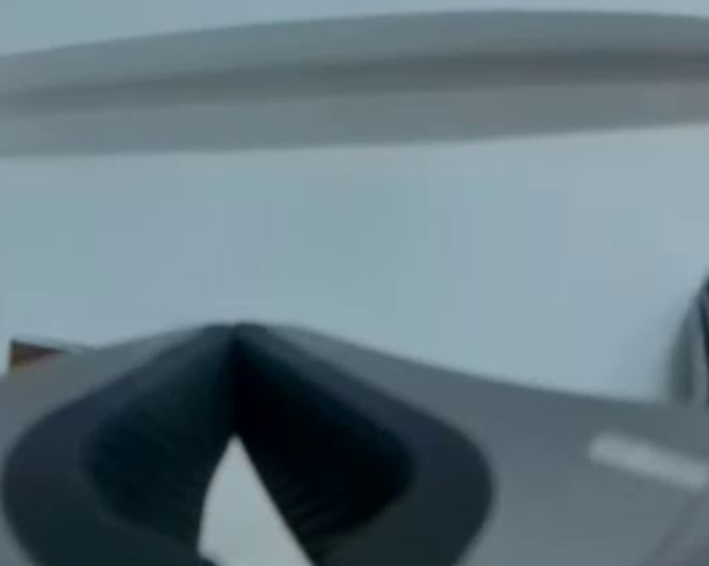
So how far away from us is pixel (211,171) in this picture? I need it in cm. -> 63.5 centimetres.
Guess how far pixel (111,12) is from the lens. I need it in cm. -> 45.6 centimetres.
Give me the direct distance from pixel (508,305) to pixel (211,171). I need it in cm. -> 52.9 centimetres.
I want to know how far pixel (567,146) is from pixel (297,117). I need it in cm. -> 48.1 centimetres.
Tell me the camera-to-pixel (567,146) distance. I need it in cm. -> 69.7 centimetres.
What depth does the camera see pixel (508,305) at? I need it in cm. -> 68.8 centimetres.
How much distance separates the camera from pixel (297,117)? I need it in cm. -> 64.8 centimetres.
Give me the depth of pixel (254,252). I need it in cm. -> 64.6 centimetres.
